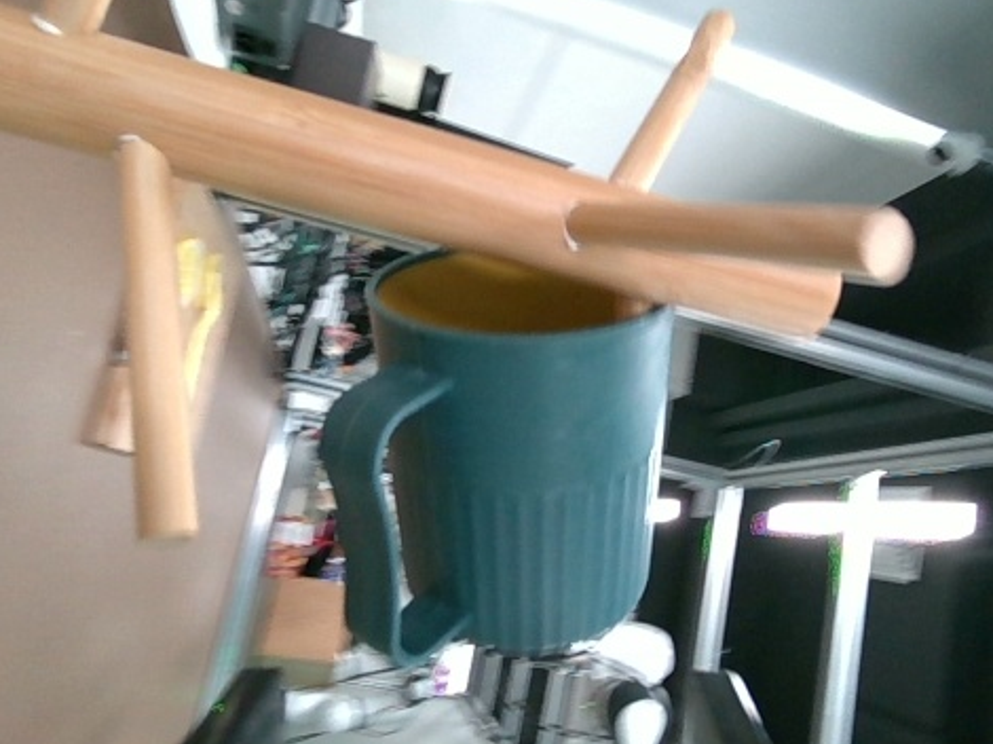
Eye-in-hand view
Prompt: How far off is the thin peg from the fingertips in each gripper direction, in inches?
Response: 1.7 inches to the right, 3.5 inches up, 0.9 inches back

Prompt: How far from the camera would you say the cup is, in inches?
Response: 7.4 inches

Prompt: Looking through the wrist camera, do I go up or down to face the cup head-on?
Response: up

